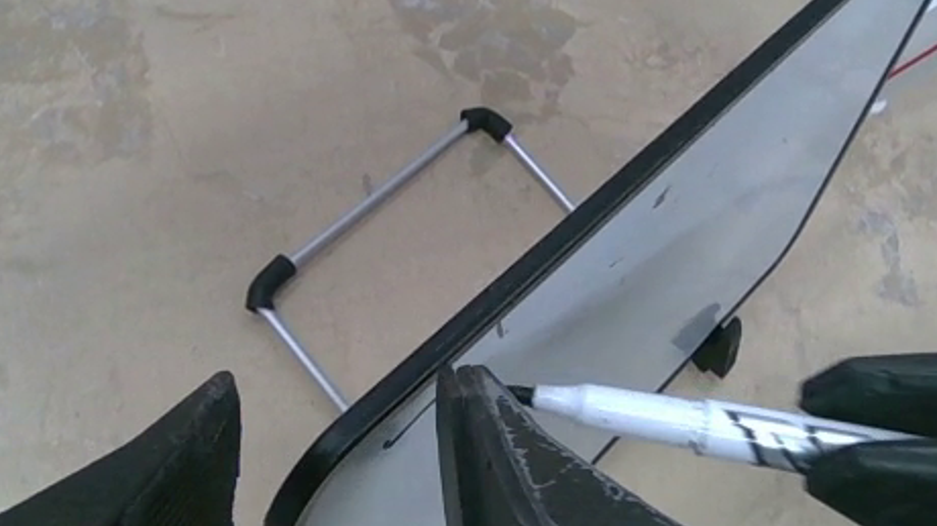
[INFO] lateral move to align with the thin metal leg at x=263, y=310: 4.8 cm to the left
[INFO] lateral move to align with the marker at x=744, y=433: 6.5 cm to the right
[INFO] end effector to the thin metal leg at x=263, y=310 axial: 13.6 cm
